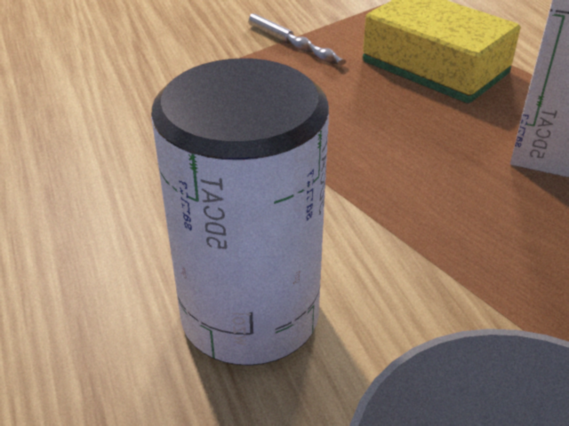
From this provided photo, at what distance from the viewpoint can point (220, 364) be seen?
12.58 inches

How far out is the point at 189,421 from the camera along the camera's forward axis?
0.30 metres

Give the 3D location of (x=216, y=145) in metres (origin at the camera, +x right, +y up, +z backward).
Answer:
(-0.023, 0.023, -0.240)

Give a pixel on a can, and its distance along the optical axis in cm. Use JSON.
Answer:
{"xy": [244, 204], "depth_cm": 25.3}

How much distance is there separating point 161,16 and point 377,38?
0.19m

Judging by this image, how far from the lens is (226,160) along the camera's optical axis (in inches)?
9.46

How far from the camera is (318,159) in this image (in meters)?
0.26

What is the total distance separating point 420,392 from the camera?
0.28 meters

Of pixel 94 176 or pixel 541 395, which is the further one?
pixel 94 176

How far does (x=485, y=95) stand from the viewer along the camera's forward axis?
1.620ft

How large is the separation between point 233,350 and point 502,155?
0.743 ft

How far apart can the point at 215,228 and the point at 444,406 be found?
118mm

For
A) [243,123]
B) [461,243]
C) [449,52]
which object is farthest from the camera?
[449,52]

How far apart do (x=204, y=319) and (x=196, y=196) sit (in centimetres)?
6.9

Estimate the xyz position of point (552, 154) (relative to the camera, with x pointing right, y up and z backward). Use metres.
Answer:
(0.158, 0.034, -0.417)

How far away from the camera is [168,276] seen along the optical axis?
361 millimetres

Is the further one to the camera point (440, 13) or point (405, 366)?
point (440, 13)

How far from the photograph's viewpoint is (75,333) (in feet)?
1.09
